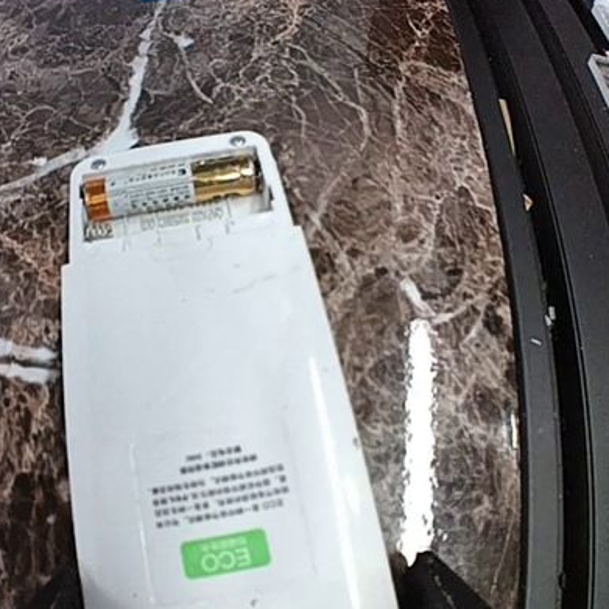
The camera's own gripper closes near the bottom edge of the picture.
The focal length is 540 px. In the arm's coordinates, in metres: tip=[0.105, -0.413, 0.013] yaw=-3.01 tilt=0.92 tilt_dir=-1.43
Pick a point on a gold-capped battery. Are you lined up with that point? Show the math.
Gold-capped battery: at (156, 187)
Going straight down, the gripper lands at: (251, 585)
Error right in the image ≈ -0.023 m
Error up in the image ≈ 0.089 m
Image right, in the arm's axes = (cos(yaw), sin(yaw)) = (cos(-3.01), sin(-3.01)) = (-0.991, -0.131)
Image up, in the arm's axes = (-sin(yaw), cos(yaw)) = (0.131, -0.991)
Move = error right × image right + error up × image up = -0.023 × (-0.991, -0.131) + 0.089 × (0.131, -0.991) = (0.034, -0.085) m
New position = tip + move = (0.105, -0.413) + (0.034, -0.085) = (0.139, -0.498) m
Distance to move = √(0.034² + (-0.085)²) = 0.092 m
Lined up (within 0.02 m)? 0.092 ≥ 0.02, so no
